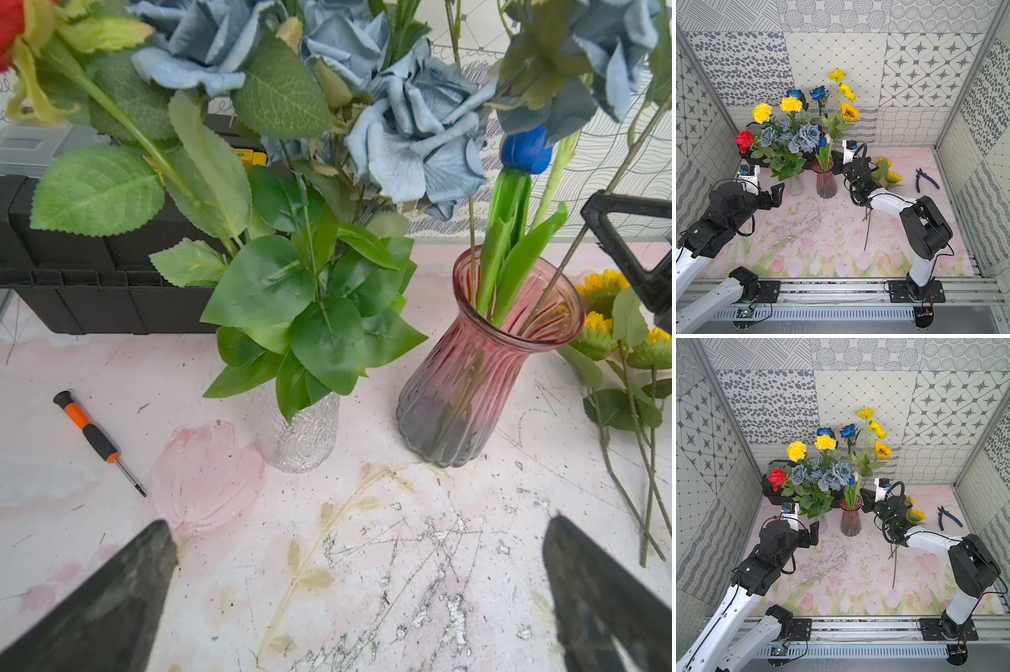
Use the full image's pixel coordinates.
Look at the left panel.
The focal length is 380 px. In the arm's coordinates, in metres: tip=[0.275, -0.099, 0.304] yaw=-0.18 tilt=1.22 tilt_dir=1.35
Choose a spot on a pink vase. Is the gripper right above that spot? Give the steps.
Pink vase: at (462, 383)
Spot straight below the gripper: (314, 650)
Offset right in the image: about 0.109 m
Offset up in the image: about 0.159 m
Image right, in the arm's axes = (cos(yaw), sin(yaw)) = (cos(-0.18), sin(-0.18)) = (0.984, -0.179)
Image up, in the arm's axes = (-sin(yaw), cos(yaw)) = (0.179, 0.984)
Move = offset right * image right + offset up * image up = 0.109 * (0.984, -0.179) + 0.159 * (0.179, 0.984) = (0.136, 0.137) m
New position = tip + move = (0.275, -0.099) + (0.136, 0.137) = (0.411, 0.038) m
Distance to move = sqrt(0.136^2 + 0.137^2) = 0.193 m
Lined up (within 0.02 m)? 0.193 >= 0.02, so no
